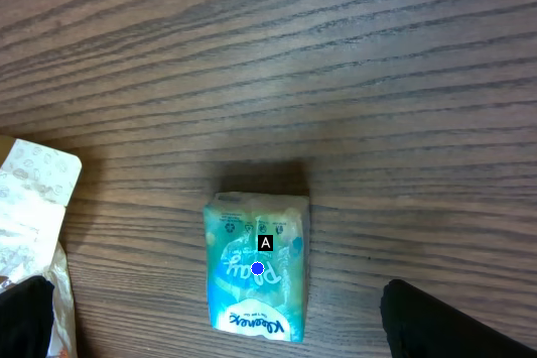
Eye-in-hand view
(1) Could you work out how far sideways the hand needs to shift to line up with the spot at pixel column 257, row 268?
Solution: 1.3 centimeters to the right.
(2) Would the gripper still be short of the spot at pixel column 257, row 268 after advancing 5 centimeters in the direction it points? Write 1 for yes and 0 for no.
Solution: 0
